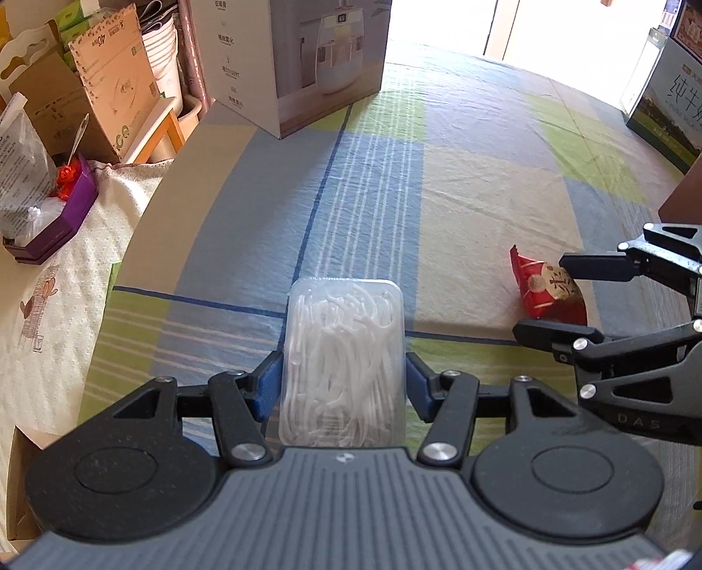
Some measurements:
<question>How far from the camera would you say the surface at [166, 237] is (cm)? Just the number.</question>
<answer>20.9</answer>
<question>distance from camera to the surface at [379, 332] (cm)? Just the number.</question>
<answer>14.3</answer>
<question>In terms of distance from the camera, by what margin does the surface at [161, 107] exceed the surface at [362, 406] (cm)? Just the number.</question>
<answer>76.5</answer>
